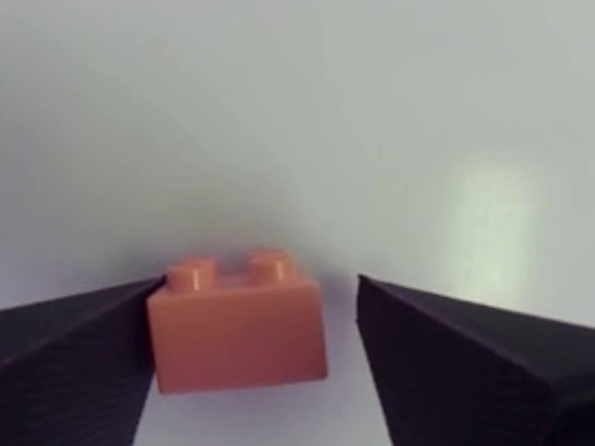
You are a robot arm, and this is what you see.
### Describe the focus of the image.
Soft and slightly blurry.

### Say whether point 567,27 sits closer to the lens than the orange brick at 240,328 does.
No.

### What distance separates point 295,117 from the camera?
12.0 centimeters.

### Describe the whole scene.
A pale grey-white surface fills most of the view, with a soft bright reflection on the right side. Near the bottom, an orange studded toy brick sits between two dark gripper fingers, close to the left one and with a gap before the right one.

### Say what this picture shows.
An orange toy brick with studs on top sits on a pale, smooth surface between two dark gripper fingers.

